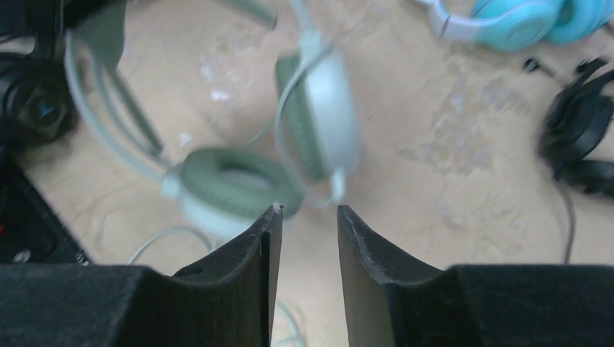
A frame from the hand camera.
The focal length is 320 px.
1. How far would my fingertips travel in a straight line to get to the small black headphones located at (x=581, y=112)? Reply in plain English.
The fingertips are 34.2 centimeters from the small black headphones located at (x=581, y=112).
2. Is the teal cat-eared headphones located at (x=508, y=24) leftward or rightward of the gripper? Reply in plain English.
Right for the teal cat-eared headphones located at (x=508, y=24).
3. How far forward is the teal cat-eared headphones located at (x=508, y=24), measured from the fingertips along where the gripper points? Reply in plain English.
25.8 centimeters along the approach axis.
